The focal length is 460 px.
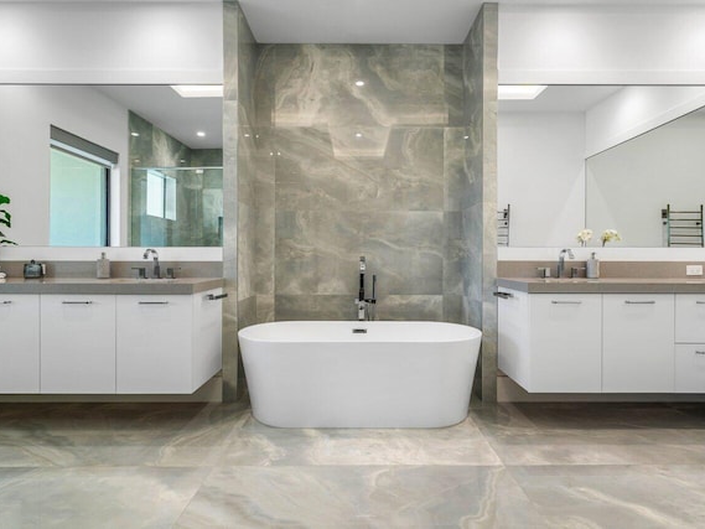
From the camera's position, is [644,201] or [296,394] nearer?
[296,394]

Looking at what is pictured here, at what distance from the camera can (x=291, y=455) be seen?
8.04 ft

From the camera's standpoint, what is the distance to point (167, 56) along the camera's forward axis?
3373 mm

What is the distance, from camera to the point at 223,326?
332cm

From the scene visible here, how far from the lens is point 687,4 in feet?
10.6

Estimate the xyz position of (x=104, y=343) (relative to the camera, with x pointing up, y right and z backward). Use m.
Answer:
(-0.47, -1.46, -2.77)

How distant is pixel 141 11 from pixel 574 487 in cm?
400

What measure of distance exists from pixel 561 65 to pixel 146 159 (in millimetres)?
3152

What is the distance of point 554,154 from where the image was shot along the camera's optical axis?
3451 mm

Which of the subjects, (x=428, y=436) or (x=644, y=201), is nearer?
(x=428, y=436)

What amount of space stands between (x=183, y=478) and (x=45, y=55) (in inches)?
123

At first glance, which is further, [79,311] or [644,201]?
[644,201]

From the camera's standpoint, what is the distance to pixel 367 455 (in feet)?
7.99

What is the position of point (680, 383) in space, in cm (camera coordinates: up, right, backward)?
(-73, 202, -274)

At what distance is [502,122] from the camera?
3355 millimetres

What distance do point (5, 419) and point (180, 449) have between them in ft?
4.59

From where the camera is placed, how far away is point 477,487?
2.09 metres

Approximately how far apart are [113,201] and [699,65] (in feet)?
14.5

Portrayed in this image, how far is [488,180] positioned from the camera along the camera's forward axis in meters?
3.28

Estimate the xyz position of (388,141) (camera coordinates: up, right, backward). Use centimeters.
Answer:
(103, 31, -385)

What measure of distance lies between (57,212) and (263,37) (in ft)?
6.79
